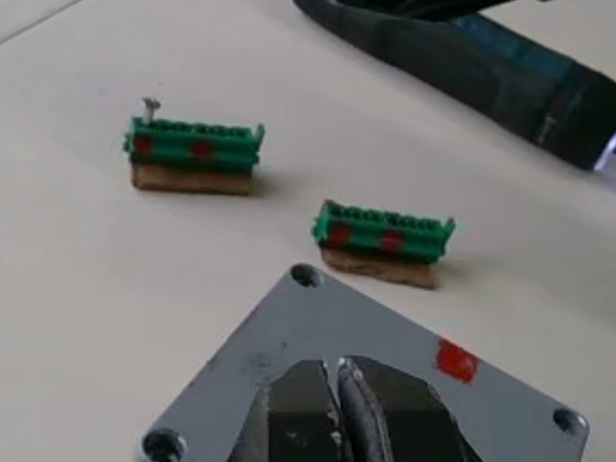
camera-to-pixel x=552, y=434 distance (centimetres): 18.7
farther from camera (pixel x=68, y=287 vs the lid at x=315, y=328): pixel x=68, y=287
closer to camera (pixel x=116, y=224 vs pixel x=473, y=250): pixel x=116, y=224
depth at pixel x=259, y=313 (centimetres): 18.7
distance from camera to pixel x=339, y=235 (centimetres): 28.7
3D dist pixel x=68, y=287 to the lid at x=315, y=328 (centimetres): 8.7
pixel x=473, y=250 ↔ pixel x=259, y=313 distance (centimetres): 15.2
